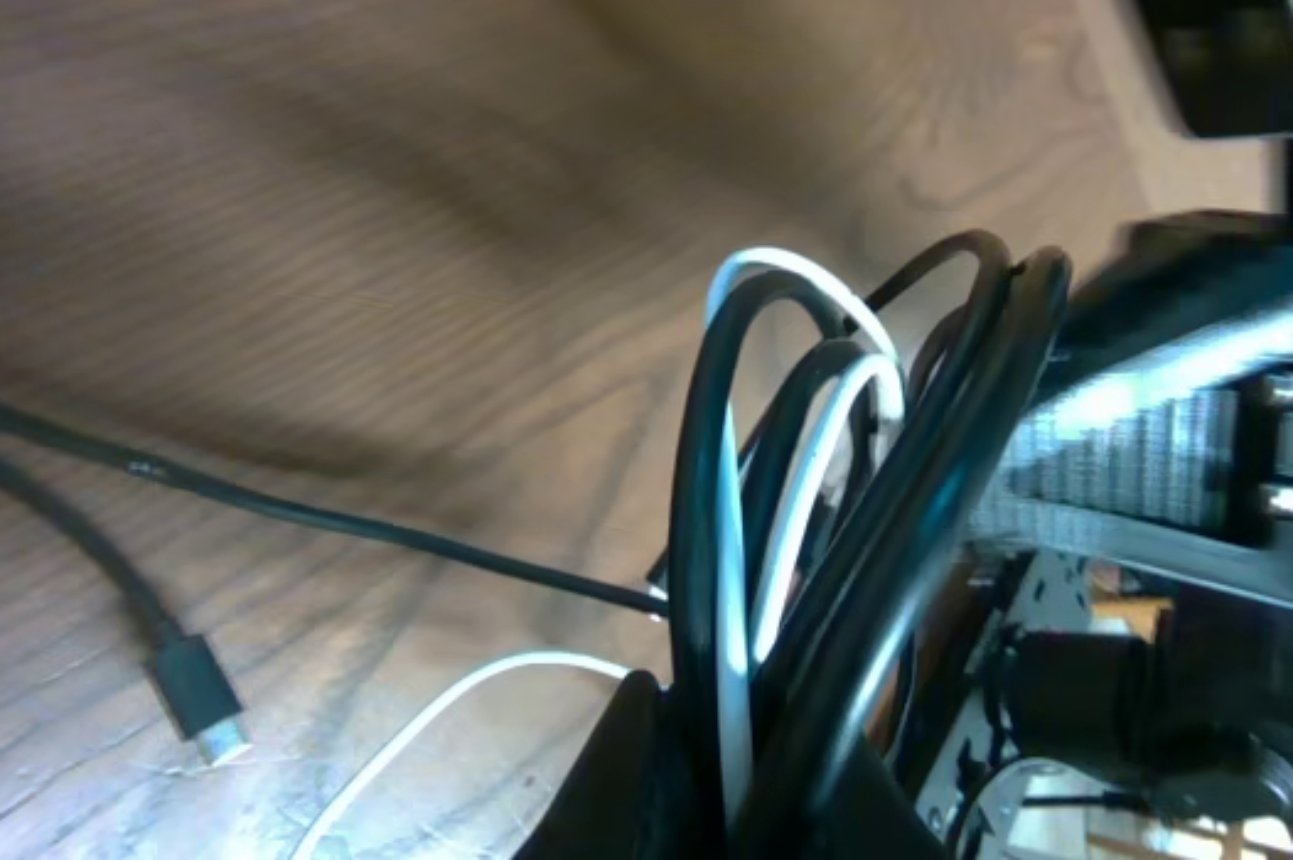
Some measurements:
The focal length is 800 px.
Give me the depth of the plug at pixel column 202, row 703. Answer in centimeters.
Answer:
18.9 centimeters
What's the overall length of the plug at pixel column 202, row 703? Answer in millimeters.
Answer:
33 millimeters
